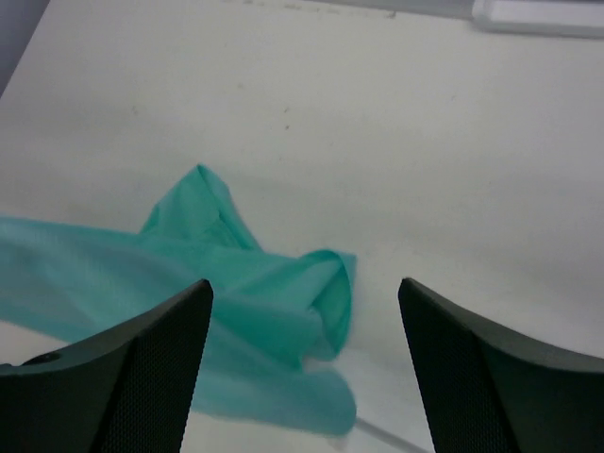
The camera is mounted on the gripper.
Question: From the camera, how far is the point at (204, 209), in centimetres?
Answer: I'd estimate 51.7 cm.

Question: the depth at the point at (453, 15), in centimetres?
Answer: Depth: 50.1 cm.

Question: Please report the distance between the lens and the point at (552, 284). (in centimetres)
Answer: The depth is 40.2 cm.

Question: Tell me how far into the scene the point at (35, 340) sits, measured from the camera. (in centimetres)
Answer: Around 54.1 cm.

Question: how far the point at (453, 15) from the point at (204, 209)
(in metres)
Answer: Estimated: 0.433 m.

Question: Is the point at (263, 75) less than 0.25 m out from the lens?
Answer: no

